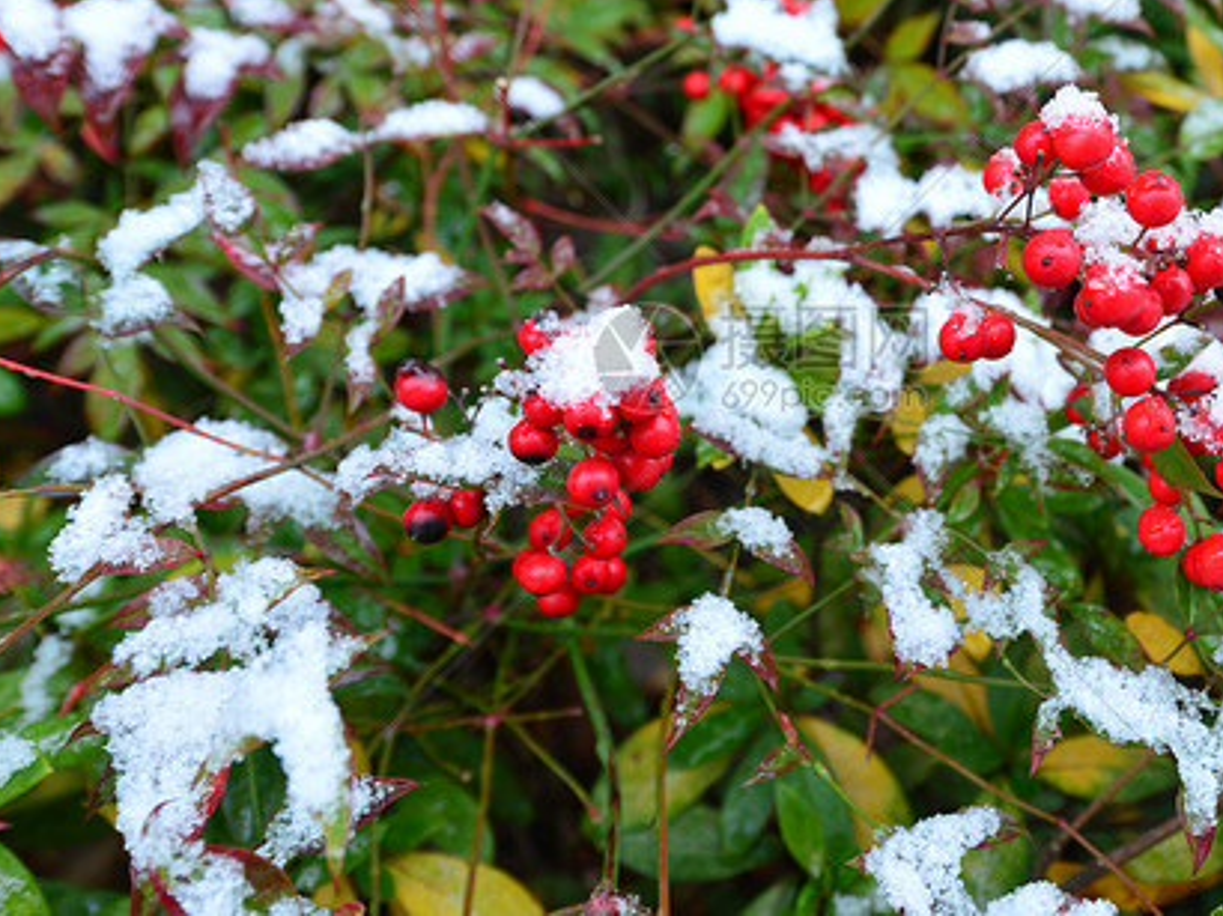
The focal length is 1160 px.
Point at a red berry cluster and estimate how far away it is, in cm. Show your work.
Pixel: (592, 481)
Opposite edges: (562, 616), (645, 338)
Size in pixels = sqrt((645 - 562)**2 + (616 - 338)**2) = 290 px
True size ~ 3.8 cm
Distance from the camera = focal length * true size / size in pixels = 1160 * 3.8 / 290 = 15.2 cm
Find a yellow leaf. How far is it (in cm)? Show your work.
Pixel: (860, 780)
Opposite edges: (812, 717), (893, 824)
Size in pixels = sqrt((893 - 812)**2 + (824 - 717)**2) = 134 px
True size ~ 2.2 cm
Distance from the camera = focal length * true size / size in pixels = 1160 * 2.2 / 134 = 19.0 cm
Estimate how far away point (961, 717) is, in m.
0.20
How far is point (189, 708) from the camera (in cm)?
14.7
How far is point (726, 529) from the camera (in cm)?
16.2
